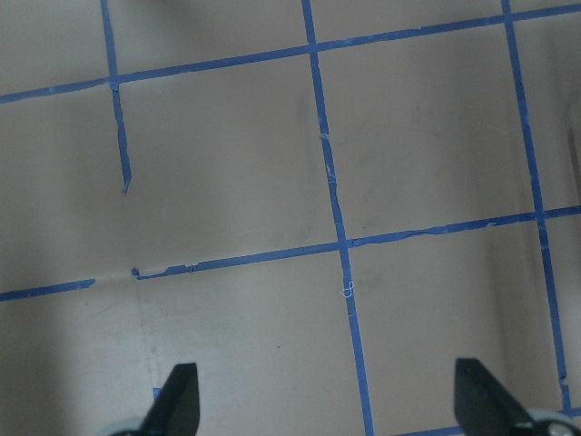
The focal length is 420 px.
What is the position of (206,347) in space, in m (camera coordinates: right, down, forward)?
(-0.103, 0.155, 0.507)

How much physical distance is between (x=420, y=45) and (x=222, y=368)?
0.45 m

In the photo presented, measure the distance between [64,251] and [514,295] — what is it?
543mm

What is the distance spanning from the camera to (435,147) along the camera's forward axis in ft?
1.65

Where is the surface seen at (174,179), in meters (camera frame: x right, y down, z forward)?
(-0.142, -0.047, 0.509)

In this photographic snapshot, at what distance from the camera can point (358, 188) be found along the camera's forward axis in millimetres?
505

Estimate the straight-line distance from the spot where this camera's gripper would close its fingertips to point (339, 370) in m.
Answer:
0.37

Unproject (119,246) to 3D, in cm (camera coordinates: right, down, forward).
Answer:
(-20.9, 3.4, 51.0)

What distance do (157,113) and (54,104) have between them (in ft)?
0.41

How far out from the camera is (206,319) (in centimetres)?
50.8

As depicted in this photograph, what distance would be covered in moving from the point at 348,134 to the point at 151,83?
0.25 metres

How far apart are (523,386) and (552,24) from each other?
17.10 inches

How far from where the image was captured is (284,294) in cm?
50.6

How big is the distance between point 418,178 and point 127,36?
391mm

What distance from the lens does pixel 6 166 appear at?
51.3cm

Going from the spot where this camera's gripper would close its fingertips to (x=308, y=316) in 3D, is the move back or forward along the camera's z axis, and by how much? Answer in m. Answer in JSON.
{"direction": "forward", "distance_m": 0.345}

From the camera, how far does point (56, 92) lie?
0.51 metres

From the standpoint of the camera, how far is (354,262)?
0.51 metres

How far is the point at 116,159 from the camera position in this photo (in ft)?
1.68

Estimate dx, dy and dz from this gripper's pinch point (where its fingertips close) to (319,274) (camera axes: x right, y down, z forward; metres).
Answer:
(0.020, 0.010, 0.345)

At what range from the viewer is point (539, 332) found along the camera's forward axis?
50.0cm

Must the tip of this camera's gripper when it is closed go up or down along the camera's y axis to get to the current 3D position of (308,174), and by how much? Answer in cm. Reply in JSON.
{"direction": "up", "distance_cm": 10.9}
